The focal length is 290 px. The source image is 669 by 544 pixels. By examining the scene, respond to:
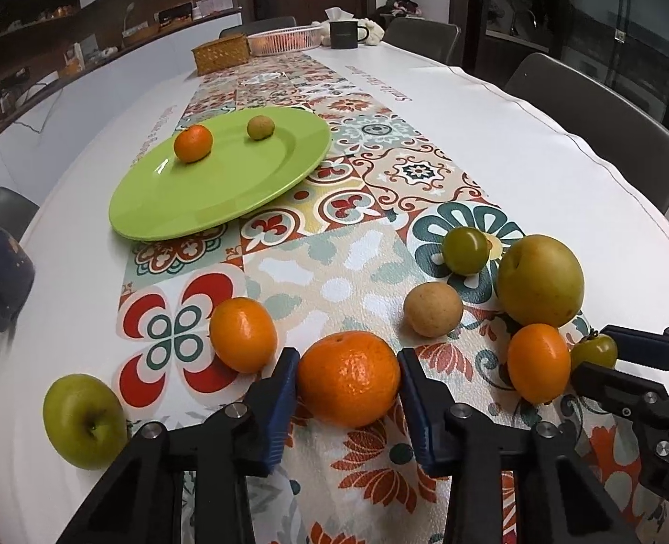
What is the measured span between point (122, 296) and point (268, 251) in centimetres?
11.5

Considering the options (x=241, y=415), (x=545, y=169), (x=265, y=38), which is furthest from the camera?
(x=265, y=38)

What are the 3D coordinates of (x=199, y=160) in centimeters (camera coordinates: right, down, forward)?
(-14.0, -11.6, 26.6)

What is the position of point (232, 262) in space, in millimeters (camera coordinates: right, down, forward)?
(-65, -6, 180)

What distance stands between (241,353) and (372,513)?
0.292ft

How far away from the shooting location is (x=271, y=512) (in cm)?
9.2

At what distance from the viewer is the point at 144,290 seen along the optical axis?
0.564 ft

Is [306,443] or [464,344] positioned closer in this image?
[306,443]

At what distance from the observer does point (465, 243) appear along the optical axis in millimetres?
148

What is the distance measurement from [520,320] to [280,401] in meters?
0.12

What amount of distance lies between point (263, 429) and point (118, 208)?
0.799 feet

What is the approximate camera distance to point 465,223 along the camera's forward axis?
18.9cm

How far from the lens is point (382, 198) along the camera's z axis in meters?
0.21

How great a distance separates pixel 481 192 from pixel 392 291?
128 mm

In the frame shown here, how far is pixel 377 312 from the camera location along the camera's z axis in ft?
0.49

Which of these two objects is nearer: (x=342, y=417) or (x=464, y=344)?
(x=342, y=417)

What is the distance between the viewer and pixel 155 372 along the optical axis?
13.5cm

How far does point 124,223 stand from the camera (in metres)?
0.19

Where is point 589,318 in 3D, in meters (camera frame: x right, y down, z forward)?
(0.163, 0.029, 0.134)

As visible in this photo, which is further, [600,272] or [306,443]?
[600,272]

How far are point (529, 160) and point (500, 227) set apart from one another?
14.3 centimetres

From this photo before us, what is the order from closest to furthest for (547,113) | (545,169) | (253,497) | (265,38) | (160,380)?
(253,497) → (160,380) → (545,169) → (547,113) → (265,38)

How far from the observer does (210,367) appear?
137 millimetres
